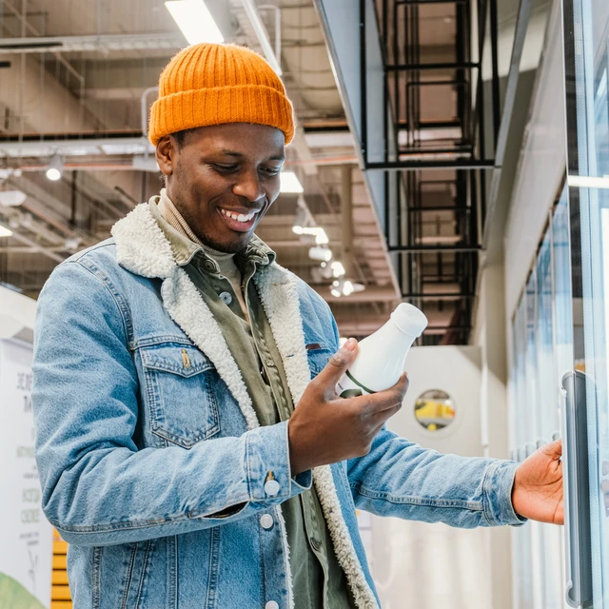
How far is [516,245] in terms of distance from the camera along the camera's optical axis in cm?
583

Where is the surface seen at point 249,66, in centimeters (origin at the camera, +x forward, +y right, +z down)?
(151, -9, -40)

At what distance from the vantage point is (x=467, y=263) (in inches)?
375

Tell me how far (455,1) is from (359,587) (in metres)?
4.43

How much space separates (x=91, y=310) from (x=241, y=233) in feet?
0.98

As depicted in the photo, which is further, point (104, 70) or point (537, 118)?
point (104, 70)

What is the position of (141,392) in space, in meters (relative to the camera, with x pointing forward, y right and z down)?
(1.29, -0.23, 0.13)

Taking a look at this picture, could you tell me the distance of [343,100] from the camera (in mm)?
3557

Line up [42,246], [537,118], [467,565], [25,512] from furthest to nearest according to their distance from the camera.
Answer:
1. [42,246]
2. [467,565]
3. [25,512]
4. [537,118]

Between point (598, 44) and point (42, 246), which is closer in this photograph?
point (598, 44)

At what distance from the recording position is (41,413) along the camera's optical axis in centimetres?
120

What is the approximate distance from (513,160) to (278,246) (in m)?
8.89

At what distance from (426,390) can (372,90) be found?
4239 mm

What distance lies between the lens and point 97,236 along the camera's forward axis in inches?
524

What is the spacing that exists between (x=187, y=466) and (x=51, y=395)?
0.69 ft

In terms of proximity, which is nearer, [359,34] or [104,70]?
[359,34]

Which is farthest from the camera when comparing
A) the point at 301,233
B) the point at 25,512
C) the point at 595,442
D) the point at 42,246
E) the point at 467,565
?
the point at 42,246

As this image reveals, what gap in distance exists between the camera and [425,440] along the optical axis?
8102 mm

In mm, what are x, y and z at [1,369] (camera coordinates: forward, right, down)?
(4941, -1662, 358)

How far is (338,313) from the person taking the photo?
63.6ft

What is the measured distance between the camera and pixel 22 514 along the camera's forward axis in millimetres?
5078

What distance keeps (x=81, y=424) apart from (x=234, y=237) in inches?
16.9

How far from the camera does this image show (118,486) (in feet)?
3.72
